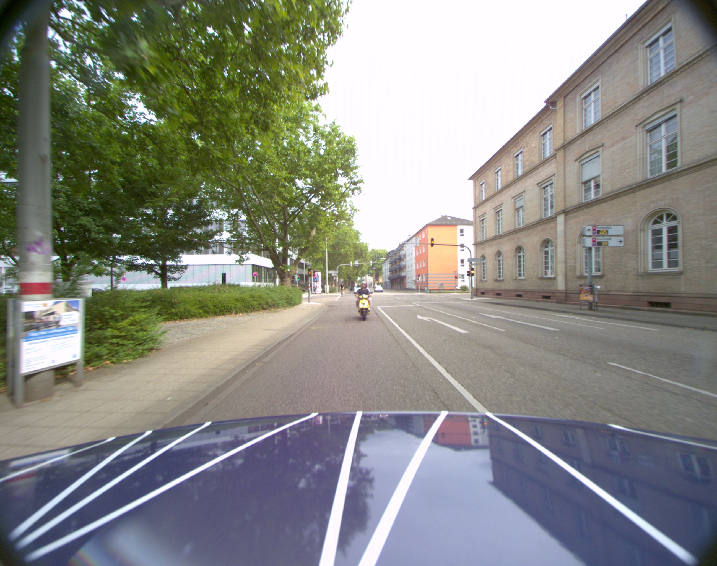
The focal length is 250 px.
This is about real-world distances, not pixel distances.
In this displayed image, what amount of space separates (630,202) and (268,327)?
58.1 ft

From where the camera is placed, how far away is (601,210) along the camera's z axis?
13554mm

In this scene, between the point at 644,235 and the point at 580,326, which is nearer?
the point at 580,326

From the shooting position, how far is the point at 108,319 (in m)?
4.66

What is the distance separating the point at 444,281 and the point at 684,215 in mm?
35325

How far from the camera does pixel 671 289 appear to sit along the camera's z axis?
10.6 meters

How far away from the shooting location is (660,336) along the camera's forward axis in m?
7.28

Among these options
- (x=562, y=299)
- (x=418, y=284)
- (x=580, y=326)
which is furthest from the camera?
(x=418, y=284)

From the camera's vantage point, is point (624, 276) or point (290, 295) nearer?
point (624, 276)

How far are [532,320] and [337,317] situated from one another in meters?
8.76

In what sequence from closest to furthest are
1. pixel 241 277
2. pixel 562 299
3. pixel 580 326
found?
1. pixel 580 326
2. pixel 562 299
3. pixel 241 277

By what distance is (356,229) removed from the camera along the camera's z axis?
56254 millimetres

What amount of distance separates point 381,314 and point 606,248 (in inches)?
449

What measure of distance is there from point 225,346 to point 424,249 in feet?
150

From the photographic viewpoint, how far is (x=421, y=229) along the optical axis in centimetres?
4915

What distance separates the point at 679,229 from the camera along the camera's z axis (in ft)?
33.7

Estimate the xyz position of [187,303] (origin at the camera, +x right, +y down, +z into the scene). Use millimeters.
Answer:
(-8130, 808, 11840)

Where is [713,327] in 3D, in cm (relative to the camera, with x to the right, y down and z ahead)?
(1153, 137, 821)

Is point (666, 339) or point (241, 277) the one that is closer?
point (666, 339)

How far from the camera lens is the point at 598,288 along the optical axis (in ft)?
45.1

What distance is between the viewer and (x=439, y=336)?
7.88 m

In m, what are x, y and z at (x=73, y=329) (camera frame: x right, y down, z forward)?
(-3.95, 0.60, 3.48)

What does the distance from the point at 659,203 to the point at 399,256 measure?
61438mm
